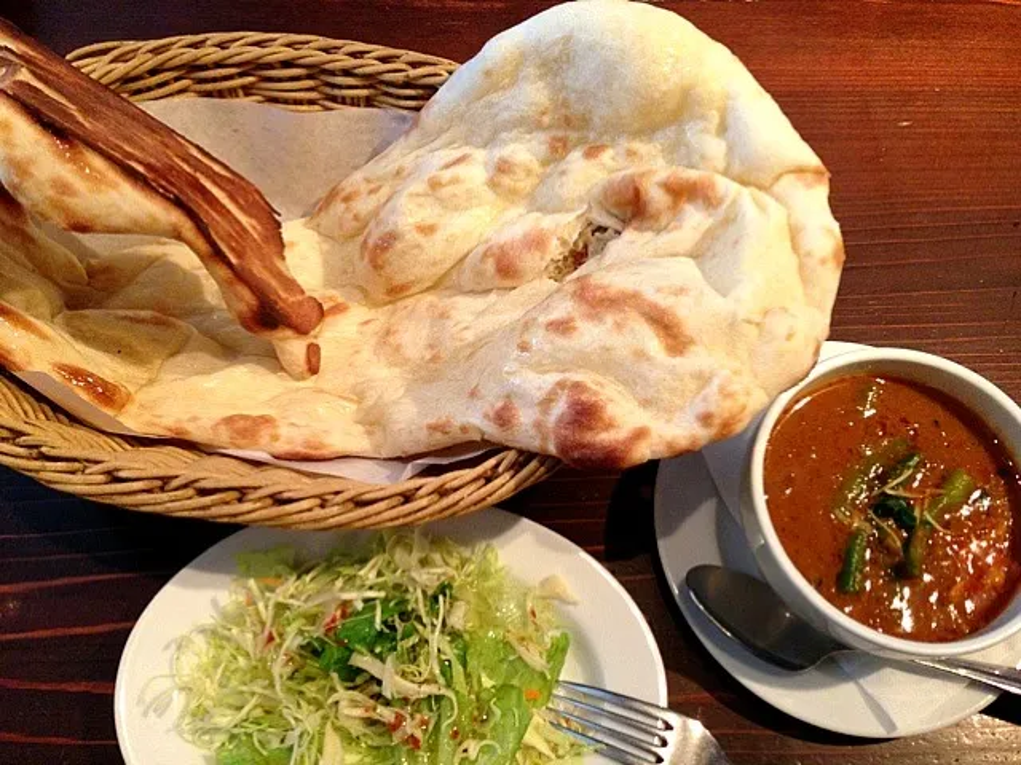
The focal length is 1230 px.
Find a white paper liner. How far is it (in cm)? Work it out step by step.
Position in the image: (294, 195)
Edges: (268, 462), (275, 109)
Size in the image = sqrt((275 - 268)^2 + (462 - 109)^2) = 353 px
True size: about 18.3 cm
Distance from the camera = focal length * true size / size in the image = 1230 * 18.3 / 353 = 63.8 cm
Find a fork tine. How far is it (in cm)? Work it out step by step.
Position in the image: (618, 719)
Edges: (552, 695), (666, 740)
Size in the image = sqrt((666 - 552)^2 + (740 - 695)^2) = 123 px
True size: about 5.1 cm
Distance from the camera = focal length * true size / size in the image = 1230 * 5.1 / 123 = 51.0 cm
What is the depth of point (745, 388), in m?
0.467
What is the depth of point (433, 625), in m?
0.548
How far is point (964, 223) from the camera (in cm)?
66.2
